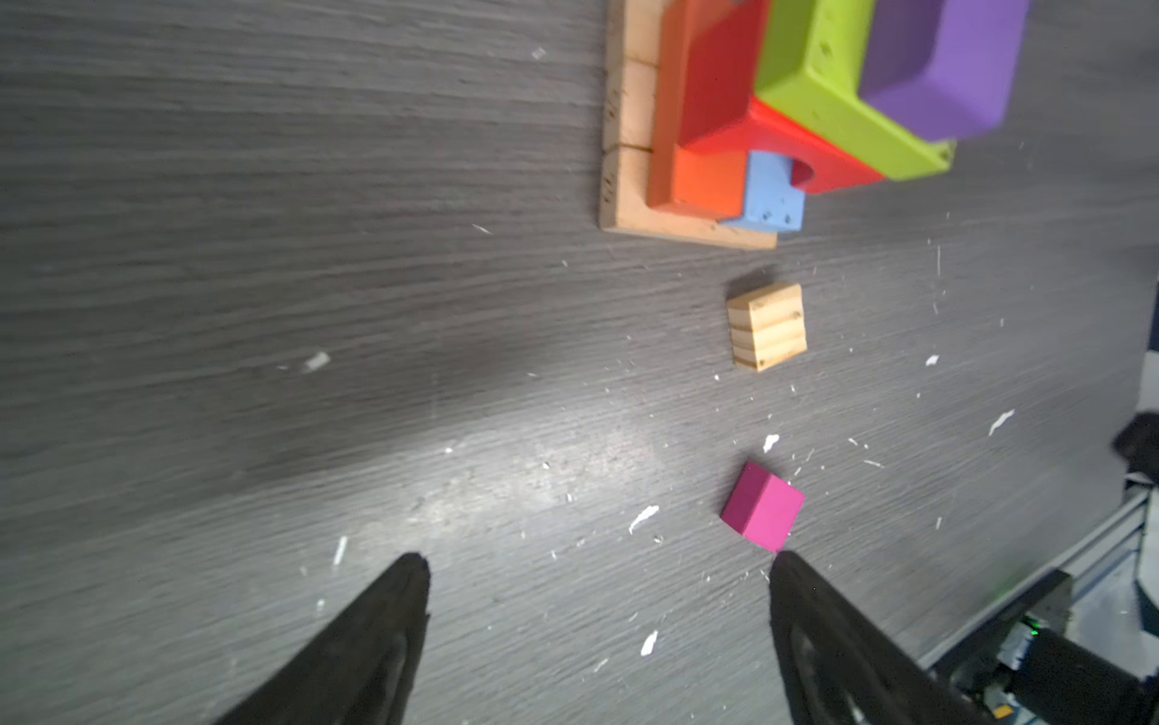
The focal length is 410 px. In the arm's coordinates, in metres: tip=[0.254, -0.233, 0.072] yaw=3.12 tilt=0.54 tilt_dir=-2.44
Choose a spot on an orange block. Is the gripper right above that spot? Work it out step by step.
Orange block: pixel (694, 185)
Going straight down, the gripper lands at: (518, 476)
Error right in the image ≈ 0.051 m
Error up in the image ≈ 0.094 m
Image right, in the arm's axes = (cos(yaw), sin(yaw)) = (cos(3.12), sin(3.12)) = (-1.000, 0.022)
Image up, in the arm's axes = (-sin(yaw), cos(yaw)) = (-0.022, -1.000)
Move = error right * image right + error up * image up = 0.051 * (-1.000, 0.022) + 0.094 * (-0.022, -1.000) = (-0.053, -0.093) m
Goal = tip + move = (0.254, -0.233) + (-0.053, -0.093) = (0.201, -0.326) m
Distance to move = sqrt((-0.053)^2 + (-0.093)^2) = 0.107 m
Lined up (within 0.02 m)? 0.107 >= 0.02, so no
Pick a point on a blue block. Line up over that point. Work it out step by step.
Blue block: pixel (774, 202)
Going straight down, the gripper lands at: (518, 476)
Error right in the image ≈ 0.086 m
Error up in the image ≈ 0.092 m
Image right, in the arm's axes = (cos(yaw), sin(yaw)) = (cos(3.12), sin(3.12)) = (-1.000, 0.022)
Image up, in the arm's axes = (-sin(yaw), cos(yaw)) = (-0.022, -1.000)
Move = error right * image right + error up * image up = 0.086 * (-1.000, 0.022) + 0.092 * (-0.022, -1.000) = (-0.088, -0.090) m
Goal = tip + move = (0.254, -0.233) + (-0.088, -0.090) = (0.166, -0.323) m
Distance to move = sqrt((-0.088)^2 + (-0.090)^2) = 0.126 m
Lined up before moving (within 0.02 m)? 0.126 >= 0.02, so no
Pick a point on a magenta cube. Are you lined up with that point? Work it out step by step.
Magenta cube: pixel (762, 509)
Going straight down, the gripper lands at: (518, 476)
Error right in the image ≈ 0.109 m
Error up in the image ≈ -0.030 m
Image right, in the arm's axes = (cos(yaw), sin(yaw)) = (cos(3.12), sin(3.12)) = (-1.000, 0.022)
Image up, in the arm's axes = (-sin(yaw), cos(yaw)) = (-0.022, -1.000)
Move = error right * image right + error up * image up = 0.109 * (-1.000, 0.022) + (-0.030) * (-0.022, -1.000) = (-0.108, 0.032) m
Goal = tip + move = (0.254, -0.233) + (-0.108, 0.032) = (0.146, -0.201) m
Distance to move = sqrt((-0.108)^2 + 0.032^2) = 0.113 m
Lined up (within 0.02 m)? 0.113 >= 0.02, so no
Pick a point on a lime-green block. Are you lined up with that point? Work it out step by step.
Lime-green block: pixel (815, 43)
Going straight down, the gripper lands at: (518, 476)
Error right in the image ≈ 0.046 m
Error up in the image ≈ 0.111 m
Image right, in the arm's axes = (cos(yaw), sin(yaw)) = (cos(3.12), sin(3.12)) = (-1.000, 0.022)
Image up, in the arm's axes = (-sin(yaw), cos(yaw)) = (-0.022, -1.000)
Move = error right * image right + error up * image up = 0.046 * (-1.000, 0.022) + 0.111 * (-0.022, -1.000) = (-0.048, -0.110) m
Goal = tip + move = (0.254, -0.233) + (-0.048, -0.110) = (0.206, -0.343) m
Distance to move = sqrt((-0.048)^2 + (-0.110)^2) = 0.120 m
Lined up (within 0.02 m)? 0.120 >= 0.02, so no
